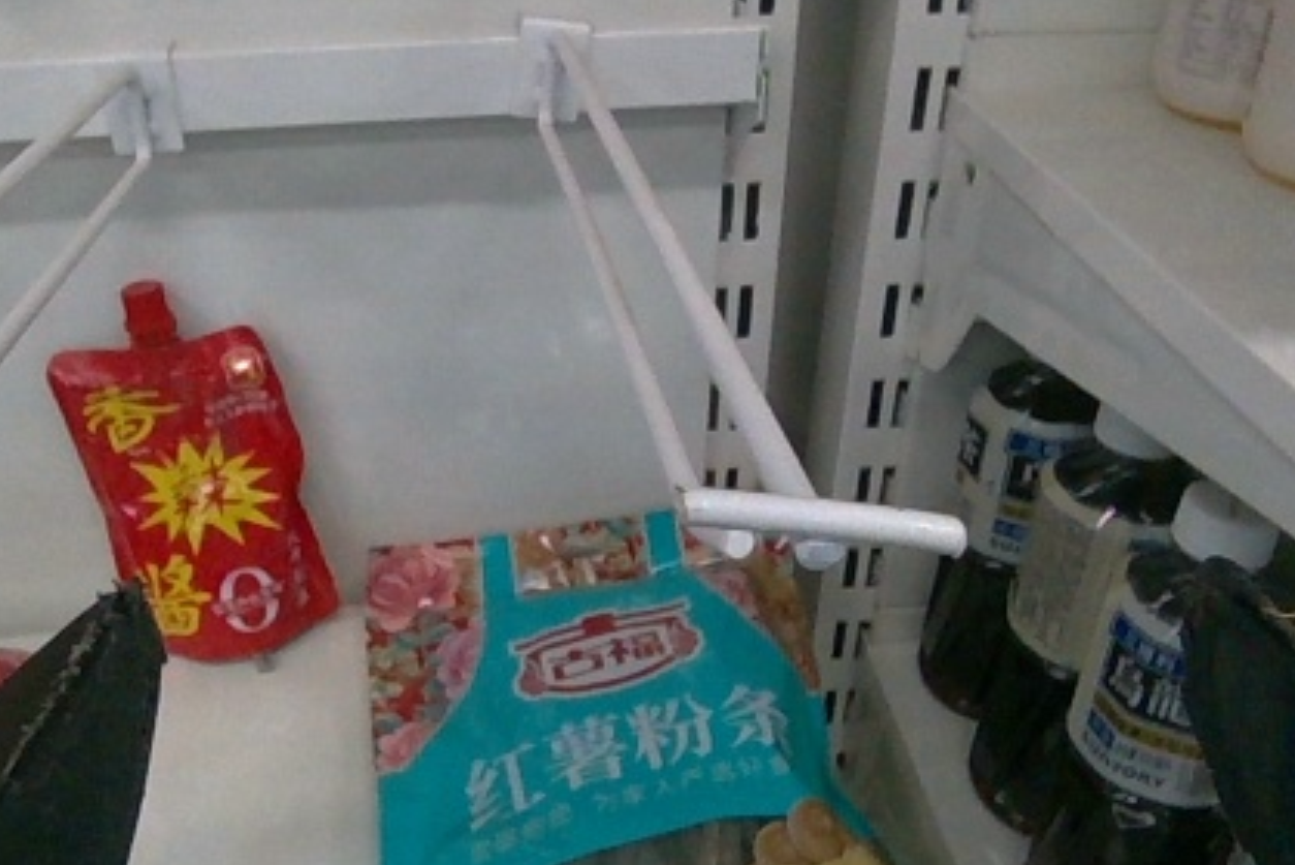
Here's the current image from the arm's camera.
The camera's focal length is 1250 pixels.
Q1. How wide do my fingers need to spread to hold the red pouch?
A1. 9.0cm.

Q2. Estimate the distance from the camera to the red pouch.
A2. 53.0cm.

